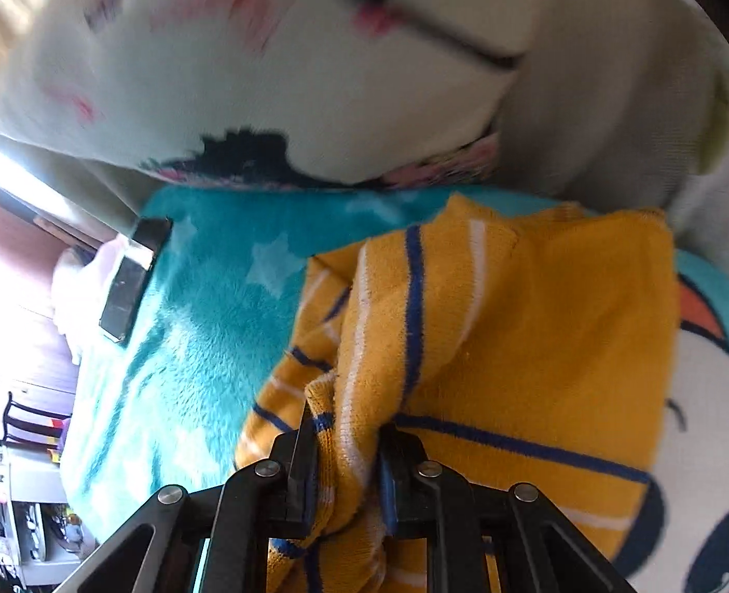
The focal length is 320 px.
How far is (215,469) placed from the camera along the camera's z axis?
182mm

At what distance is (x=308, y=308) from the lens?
6.54 inches

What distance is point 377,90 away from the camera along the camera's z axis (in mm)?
99

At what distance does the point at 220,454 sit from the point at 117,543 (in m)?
0.168

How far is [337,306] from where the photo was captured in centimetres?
16.1

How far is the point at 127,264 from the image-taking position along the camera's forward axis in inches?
11.96

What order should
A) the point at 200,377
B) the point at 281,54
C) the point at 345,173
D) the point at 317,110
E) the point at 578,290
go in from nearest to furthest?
the point at 281,54, the point at 317,110, the point at 578,290, the point at 345,173, the point at 200,377

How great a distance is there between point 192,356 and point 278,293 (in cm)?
9.1

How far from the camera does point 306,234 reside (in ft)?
0.742

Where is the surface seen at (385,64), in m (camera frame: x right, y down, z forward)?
(0.008, -0.077, 0.085)

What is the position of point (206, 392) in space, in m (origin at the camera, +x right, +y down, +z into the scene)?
(-0.116, 0.070, 0.207)

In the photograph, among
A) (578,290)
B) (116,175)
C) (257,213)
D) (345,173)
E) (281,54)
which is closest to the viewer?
(281,54)

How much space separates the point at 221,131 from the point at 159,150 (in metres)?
0.047

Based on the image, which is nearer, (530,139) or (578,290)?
(578,290)

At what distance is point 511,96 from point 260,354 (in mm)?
233

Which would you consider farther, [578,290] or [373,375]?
[578,290]

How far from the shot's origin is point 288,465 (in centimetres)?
7.5

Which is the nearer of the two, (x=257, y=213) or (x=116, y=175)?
(x=257, y=213)

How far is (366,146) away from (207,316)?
0.178 meters

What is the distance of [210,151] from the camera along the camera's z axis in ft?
0.451

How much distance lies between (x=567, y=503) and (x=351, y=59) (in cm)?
19.8

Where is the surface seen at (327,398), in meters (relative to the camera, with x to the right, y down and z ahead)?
(-0.012, 0.033, 0.100)

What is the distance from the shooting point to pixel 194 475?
18.5cm
